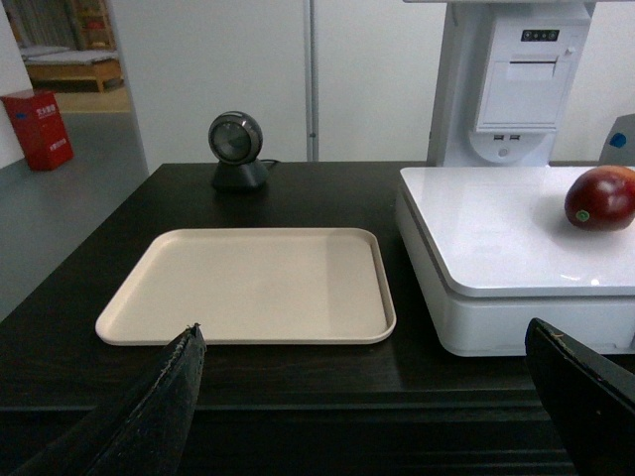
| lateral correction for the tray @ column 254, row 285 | left |
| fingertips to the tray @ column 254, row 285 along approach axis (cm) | 31.0 |
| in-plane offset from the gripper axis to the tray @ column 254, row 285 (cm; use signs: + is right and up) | -9.3, -21.0 |
